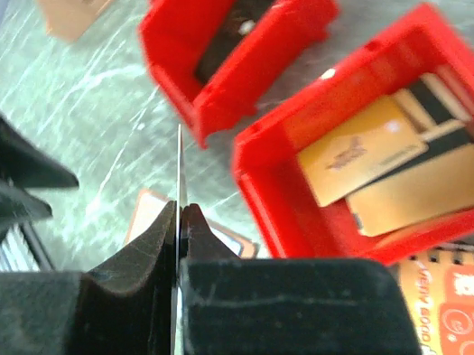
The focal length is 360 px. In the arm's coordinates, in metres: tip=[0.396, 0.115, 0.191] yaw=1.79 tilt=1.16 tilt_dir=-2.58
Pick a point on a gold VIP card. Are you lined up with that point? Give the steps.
Gold VIP card: pixel (377, 140)
Where the gripper would land if lowered straight down: (327, 213)
Error right in the picture ≈ 0.044 m
Error up in the picture ≈ 0.053 m
Picture right, in the arm's axes = (cos(yaw), sin(yaw)) = (cos(1.79), sin(1.79)) = (-0.217, 0.976)
Picture up, in the arm's axes = (-sin(yaw), cos(yaw)) = (-0.976, -0.217)
Move = error right × picture right + error up × picture up = 0.044 × (-0.217, 0.976) + 0.053 × (-0.976, -0.217) = (-0.061, 0.031) m
Target = tip + move = (0.396, 0.115) + (-0.061, 0.031) = (0.335, 0.146) m
Distance to move = √((-0.061)² + 0.031²) = 0.068 m
Lined up (within 0.02 m)? 0.068 ≥ 0.02, so no
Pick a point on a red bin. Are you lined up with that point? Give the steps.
Red bin: pixel (195, 10)
Where the gripper would land if lowered straight down: (327, 213)
Error right in the picture ≈ -0.105 m
Error up in the picture ≈ 0.201 m
Picture right, in the arm's axes = (cos(yaw), sin(yaw)) = (cos(1.79), sin(1.79)) = (-0.217, 0.976)
Picture up, in the arm's axes = (-sin(yaw), cos(yaw)) = (-0.976, -0.217)
Move = error right × picture right + error up × picture up = -0.105 × (-0.217, 0.976) + 0.201 × (-0.976, -0.217) = (-0.173, -0.146) m
Target = tip + move = (0.396, 0.115) + (-0.173, -0.146) = (0.223, -0.031) m
Distance to move = √((-0.173)² + (-0.146)²) = 0.226 m
Lined up (within 0.02 m)? 0.226 ≥ 0.02, so no
